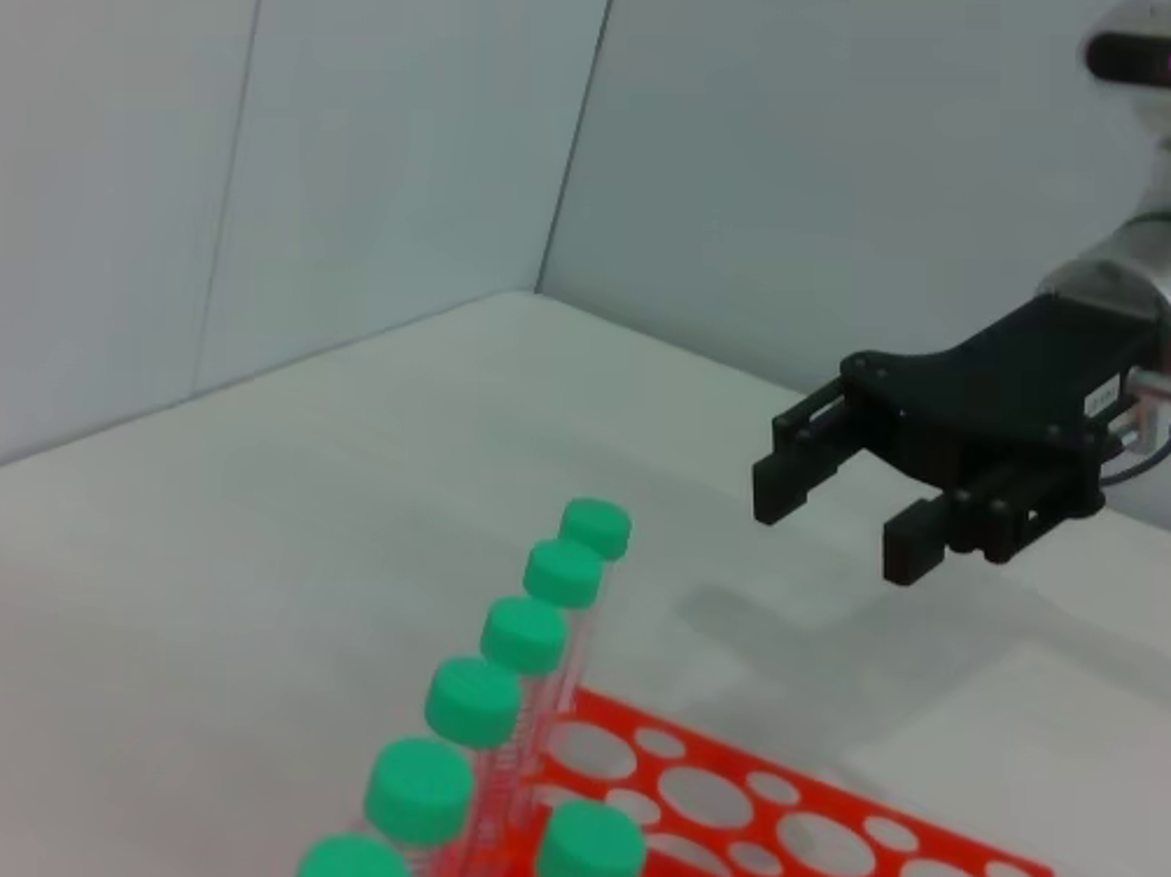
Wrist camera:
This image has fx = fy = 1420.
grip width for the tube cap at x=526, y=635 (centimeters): 2
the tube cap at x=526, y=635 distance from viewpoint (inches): 14
